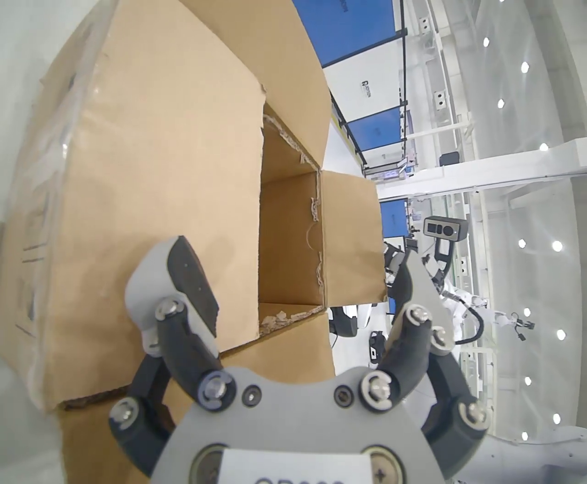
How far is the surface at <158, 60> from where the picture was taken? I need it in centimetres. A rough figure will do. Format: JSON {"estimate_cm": 12}
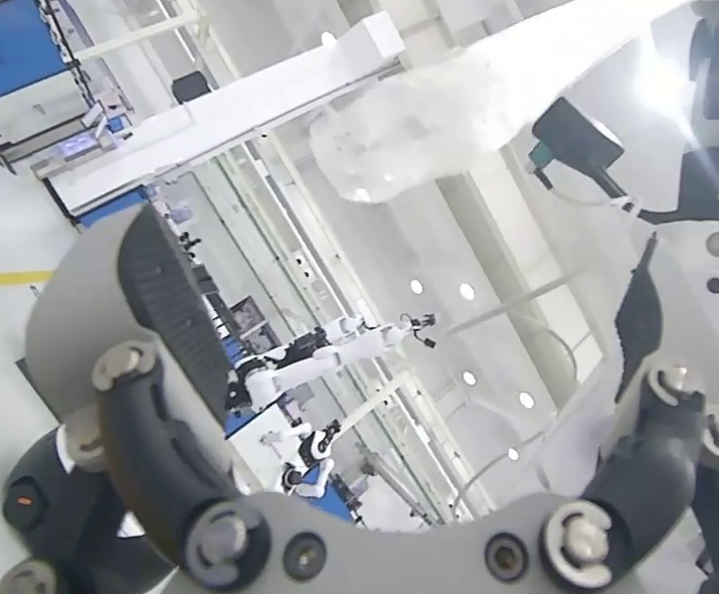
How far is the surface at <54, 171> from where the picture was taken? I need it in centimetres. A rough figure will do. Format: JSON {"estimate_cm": 556}
